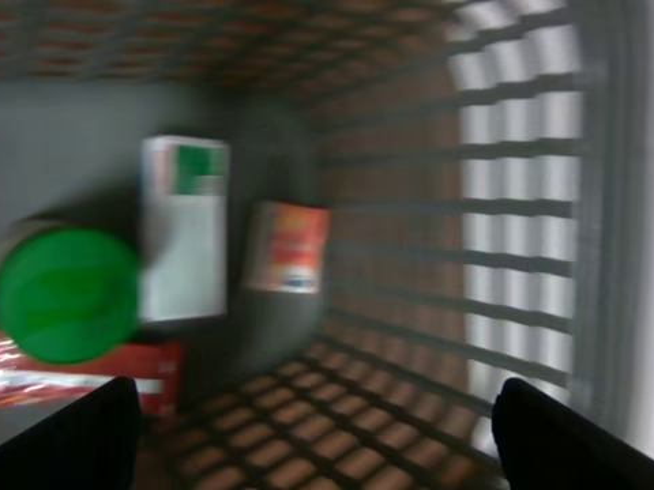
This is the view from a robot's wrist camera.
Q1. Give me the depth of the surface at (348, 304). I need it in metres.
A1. 0.39

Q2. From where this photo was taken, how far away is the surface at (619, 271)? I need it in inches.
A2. 10

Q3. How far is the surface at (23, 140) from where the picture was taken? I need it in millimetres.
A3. 252

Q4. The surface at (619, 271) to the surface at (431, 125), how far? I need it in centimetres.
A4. 14

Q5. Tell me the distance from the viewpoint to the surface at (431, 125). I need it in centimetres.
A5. 30

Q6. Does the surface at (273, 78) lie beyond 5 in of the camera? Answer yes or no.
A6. Yes.

